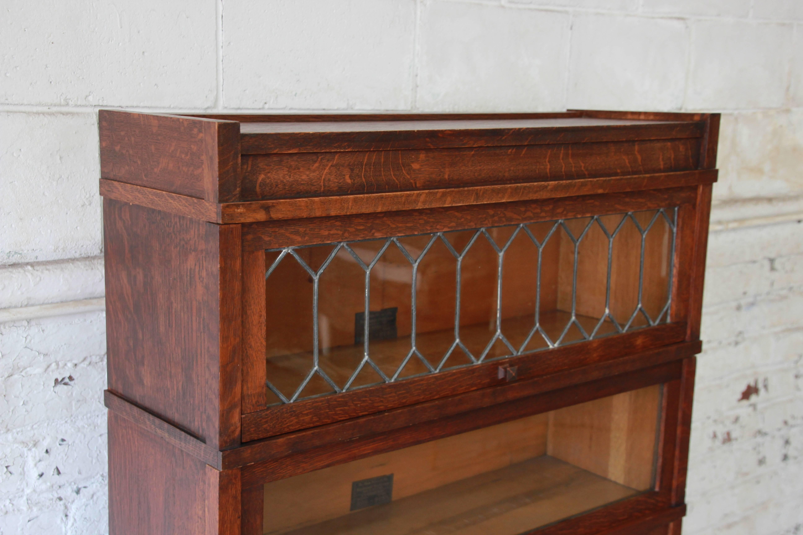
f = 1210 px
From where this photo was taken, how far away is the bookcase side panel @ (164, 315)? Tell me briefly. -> About 164 centimeters from the camera.
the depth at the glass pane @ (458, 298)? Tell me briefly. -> Estimated at 181 centimeters.
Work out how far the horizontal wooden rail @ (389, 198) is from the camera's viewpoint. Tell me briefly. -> Around 165 centimeters.
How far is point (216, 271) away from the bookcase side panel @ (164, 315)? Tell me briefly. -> Approximately 15 centimeters.
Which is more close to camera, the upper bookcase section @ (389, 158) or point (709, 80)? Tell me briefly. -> Should be the upper bookcase section @ (389, 158).
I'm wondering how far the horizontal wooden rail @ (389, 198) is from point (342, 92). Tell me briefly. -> ~53 centimeters
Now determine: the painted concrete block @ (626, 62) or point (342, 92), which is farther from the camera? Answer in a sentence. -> That's the painted concrete block @ (626, 62).
